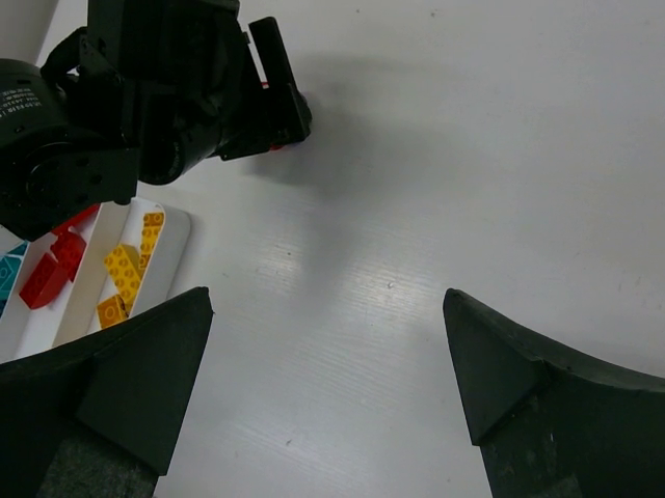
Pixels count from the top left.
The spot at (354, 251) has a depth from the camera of 39.0cm.
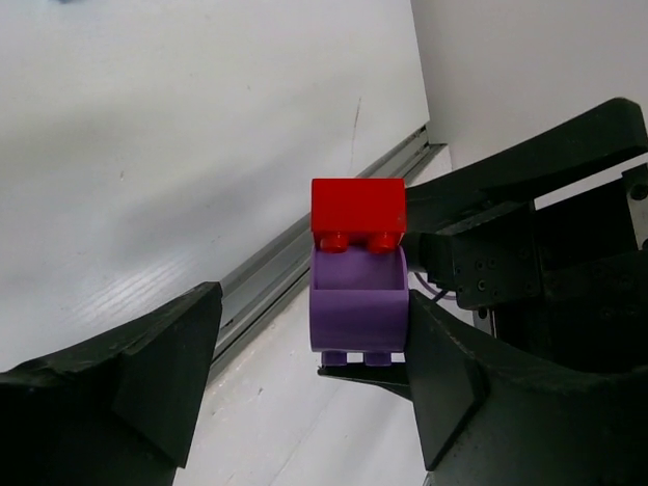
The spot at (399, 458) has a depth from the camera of 64.0cm.
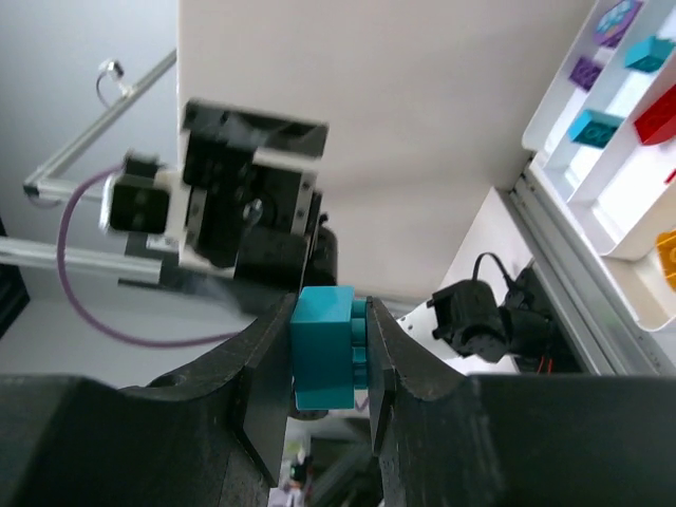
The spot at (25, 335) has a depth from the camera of 329.2cm.
